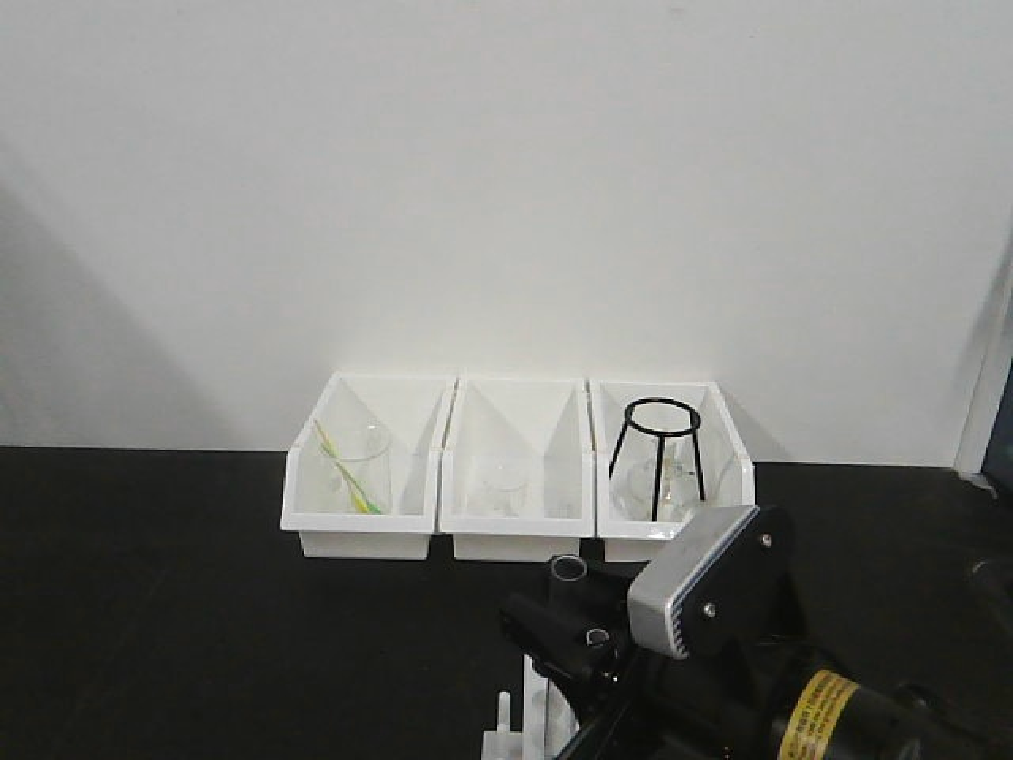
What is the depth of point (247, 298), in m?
0.93
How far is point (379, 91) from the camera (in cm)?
83.1
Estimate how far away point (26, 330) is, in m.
0.95
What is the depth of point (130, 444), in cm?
102.0
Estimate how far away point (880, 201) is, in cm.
85.9
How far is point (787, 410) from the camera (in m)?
0.97
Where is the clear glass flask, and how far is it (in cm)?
(678, 480), 86.1 cm
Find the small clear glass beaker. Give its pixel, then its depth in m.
(505, 485), 0.927 m
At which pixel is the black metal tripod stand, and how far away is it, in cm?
(681, 429), 94.7 cm
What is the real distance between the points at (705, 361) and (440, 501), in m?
0.37
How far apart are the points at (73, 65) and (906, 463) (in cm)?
107.5
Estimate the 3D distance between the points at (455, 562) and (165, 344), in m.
0.47
